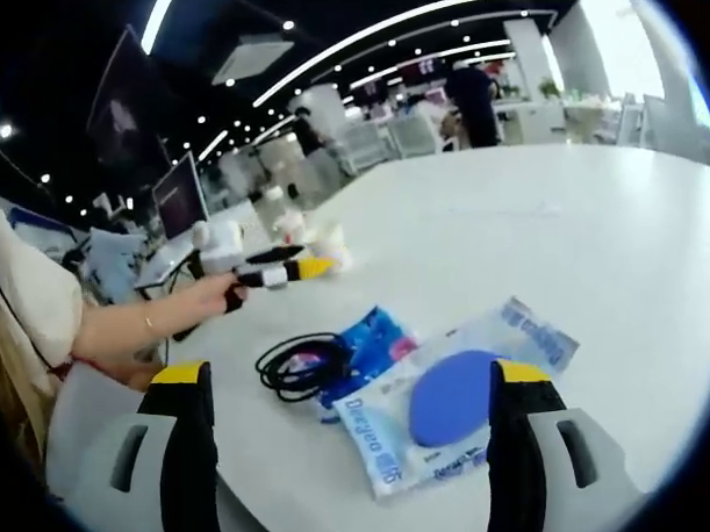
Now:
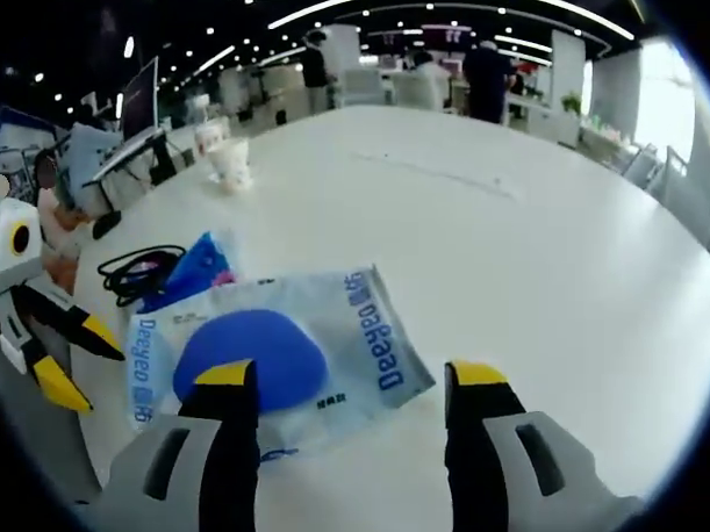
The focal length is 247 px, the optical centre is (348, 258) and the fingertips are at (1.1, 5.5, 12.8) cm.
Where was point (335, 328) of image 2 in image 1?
[510, 344]
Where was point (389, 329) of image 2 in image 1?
[545, 328]
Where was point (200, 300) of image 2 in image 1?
[402, 365]
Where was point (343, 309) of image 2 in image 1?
[509, 331]
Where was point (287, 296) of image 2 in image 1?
[471, 337]
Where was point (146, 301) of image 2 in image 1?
[330, 387]
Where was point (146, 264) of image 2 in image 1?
[300, 356]
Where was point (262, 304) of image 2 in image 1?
[456, 349]
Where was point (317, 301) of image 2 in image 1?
[492, 332]
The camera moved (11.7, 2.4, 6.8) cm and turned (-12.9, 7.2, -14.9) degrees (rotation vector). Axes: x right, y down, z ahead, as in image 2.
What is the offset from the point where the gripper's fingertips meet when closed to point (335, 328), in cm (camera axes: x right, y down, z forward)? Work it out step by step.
Match in image 1: (510, 344)
Lens distortion: too large to triangulate
Estimated depth ~ 15.0 cm
Right of the camera ~ -0.9 cm
Down from the camera ~ 4.4 cm
From the fingertips = (right, down, depth) - fingertips = (-0.9, 4.4, 15.0) - (1.1, 5.5, 12.8) = (-2.0, -1.1, 2.2) cm
Between the fingers? no
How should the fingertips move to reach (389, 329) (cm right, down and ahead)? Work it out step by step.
Match in image 1: (545, 328)
Lens distortion: too large to triangulate
Estimated depth ~ 13.5 cm
Right of the camera = (x - centre x) * depth / focal length = (389 - 348) * 13.5 / 247 = 2.2 cm
Down from the camera = (y - centre y) * depth / focal length = (329 - 258) * 13.5 / 247 = 3.9 cm
From the fingertips = (right, down, depth) - fingertips = (2.2, 3.9, 13.5) - (1.1, 5.5, 12.8) = (1.1, -1.6, 0.7) cm
Between the fingers? maybe
